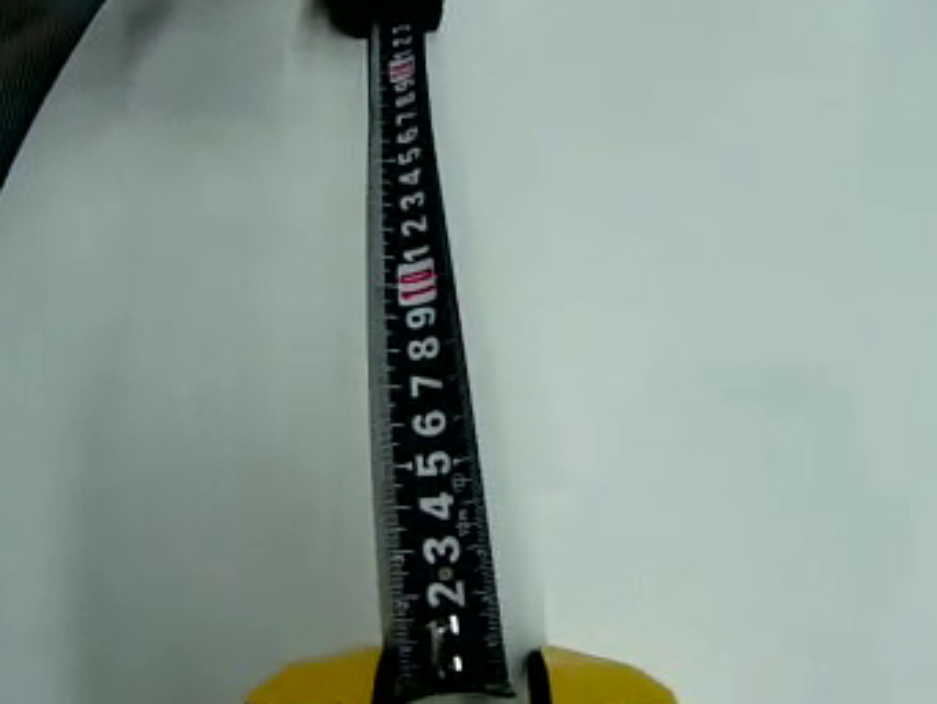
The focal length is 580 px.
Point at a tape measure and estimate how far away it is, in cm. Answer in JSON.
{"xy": [446, 633], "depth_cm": 11.8}
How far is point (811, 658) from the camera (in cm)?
12.3
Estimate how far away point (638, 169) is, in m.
0.18
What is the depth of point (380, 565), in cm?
13.5
